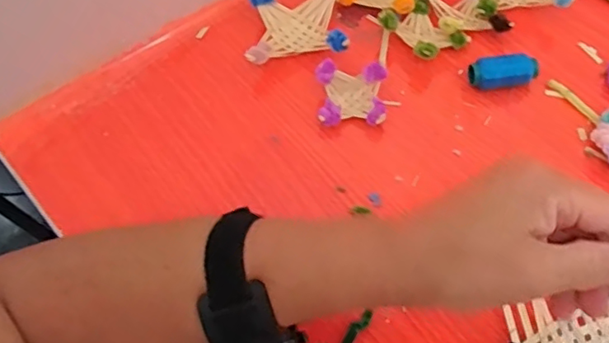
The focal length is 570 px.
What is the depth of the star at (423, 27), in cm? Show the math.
Edge pixels: (379, 14), (468, 42)
Real size ≈ 8.2 cm
Apparent size = √((468 − 379)² + (42 − 14)²) = 93 px
Distance = focal length × real size ÷ apparent size = 570 × 8.2 ÷ 93 = 50.3 cm
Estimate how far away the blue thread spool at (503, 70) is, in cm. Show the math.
Edge pixels: (467, 76), (538, 68)
Real size ≈ 6.1 cm
Apparent size = √((538 − 467)² + (76 − 68)²) = 71 px
Distance = focal length × real size ÷ apparent size = 570 × 6.1 ÷ 71 = 49.0 cm
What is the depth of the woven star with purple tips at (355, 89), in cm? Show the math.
Edge pixels: (315, 76), (386, 76)
Real size ≈ 5.8 cm
Apparent size = 386 − 315 = 71 px
Distance = focal length × real size ÷ apparent size = 570 × 5.8 ÷ 71 = 46.6 cm
